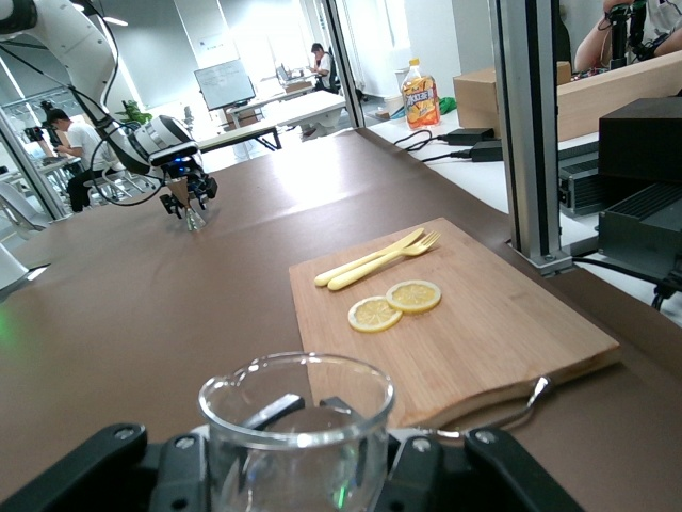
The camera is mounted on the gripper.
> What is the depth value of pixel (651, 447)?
It's roughly 25.7 centimeters from the lens.
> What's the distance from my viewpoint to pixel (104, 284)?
Roughly 77.8 centimeters from the viewpoint.
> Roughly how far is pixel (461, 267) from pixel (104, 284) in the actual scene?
It's about 66.5 centimeters.
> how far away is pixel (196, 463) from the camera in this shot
Pixel (196, 463) sits about 10.4 centimeters away.
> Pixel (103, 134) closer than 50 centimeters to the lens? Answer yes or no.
No.
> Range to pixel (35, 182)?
I'd estimate 143.2 centimeters.
